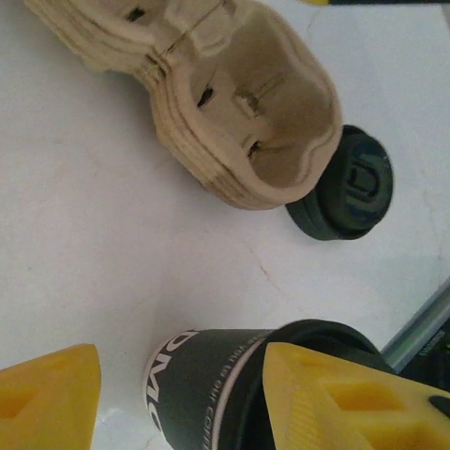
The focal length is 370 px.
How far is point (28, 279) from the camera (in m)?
0.196
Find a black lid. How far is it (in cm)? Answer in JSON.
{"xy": [349, 201], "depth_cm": 26.4}
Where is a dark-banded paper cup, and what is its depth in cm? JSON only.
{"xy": [203, 377], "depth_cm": 15.1}
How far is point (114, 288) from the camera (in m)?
0.217
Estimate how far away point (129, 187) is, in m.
0.231
